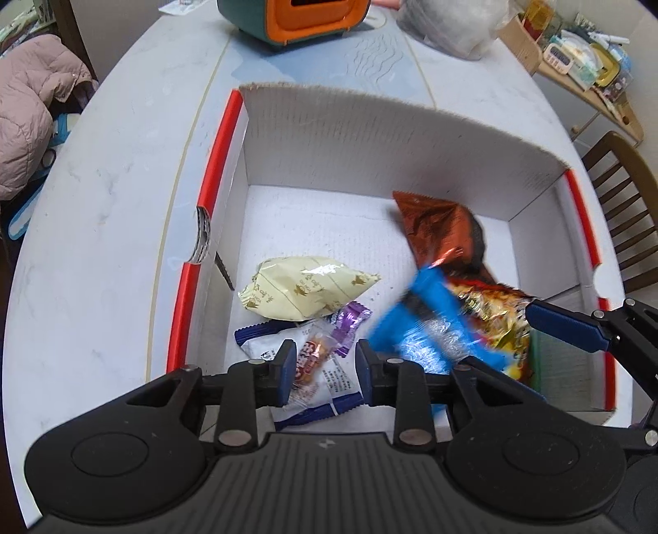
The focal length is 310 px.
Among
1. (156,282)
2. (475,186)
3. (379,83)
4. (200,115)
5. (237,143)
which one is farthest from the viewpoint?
(379,83)

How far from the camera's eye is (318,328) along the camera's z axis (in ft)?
0.702

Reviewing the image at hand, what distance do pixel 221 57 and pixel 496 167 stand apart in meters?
0.367

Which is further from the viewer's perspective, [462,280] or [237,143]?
[462,280]

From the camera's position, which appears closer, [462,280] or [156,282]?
[462,280]

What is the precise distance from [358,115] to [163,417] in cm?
20.0

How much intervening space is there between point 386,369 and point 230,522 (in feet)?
0.250

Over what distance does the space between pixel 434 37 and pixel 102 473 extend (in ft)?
2.013

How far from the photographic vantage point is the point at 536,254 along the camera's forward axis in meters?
0.244

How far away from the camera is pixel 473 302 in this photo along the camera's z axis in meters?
0.193

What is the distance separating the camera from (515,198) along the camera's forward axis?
0.823 feet

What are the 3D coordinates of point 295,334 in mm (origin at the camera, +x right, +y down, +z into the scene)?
(-21, 42, 208)

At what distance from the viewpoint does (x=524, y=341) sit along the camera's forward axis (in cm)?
18.6

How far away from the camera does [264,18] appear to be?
270 millimetres

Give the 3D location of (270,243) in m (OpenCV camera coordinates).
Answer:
(-0.045, -0.024, 0.246)

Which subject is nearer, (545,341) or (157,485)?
(157,485)

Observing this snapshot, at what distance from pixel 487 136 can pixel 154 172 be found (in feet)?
0.965

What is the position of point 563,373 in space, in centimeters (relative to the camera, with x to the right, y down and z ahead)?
(19.5, 8.2, 18.7)

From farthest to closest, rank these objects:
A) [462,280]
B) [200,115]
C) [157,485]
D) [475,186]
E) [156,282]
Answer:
1. [200,115]
2. [475,186]
3. [156,282]
4. [462,280]
5. [157,485]

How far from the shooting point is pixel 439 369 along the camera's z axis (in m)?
0.175

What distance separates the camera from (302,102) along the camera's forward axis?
0.178m

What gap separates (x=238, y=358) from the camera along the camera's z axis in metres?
0.210

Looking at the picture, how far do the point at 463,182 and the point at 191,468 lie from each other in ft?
0.891
